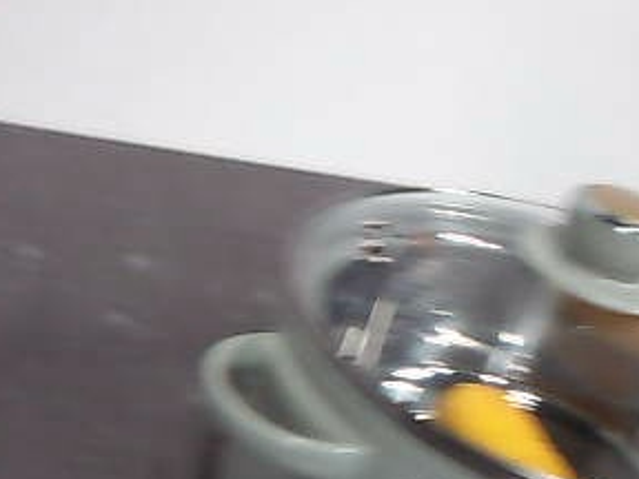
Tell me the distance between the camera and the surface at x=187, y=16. about 80.1 centimeters
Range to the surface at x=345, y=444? about 32.5 centimeters
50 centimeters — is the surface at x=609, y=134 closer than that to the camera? no
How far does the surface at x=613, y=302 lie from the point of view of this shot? about 36.2 centimeters
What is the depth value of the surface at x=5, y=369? about 52.1 centimeters
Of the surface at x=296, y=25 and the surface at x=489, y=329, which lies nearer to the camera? the surface at x=489, y=329
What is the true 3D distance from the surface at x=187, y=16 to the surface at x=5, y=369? about 37.1 centimeters
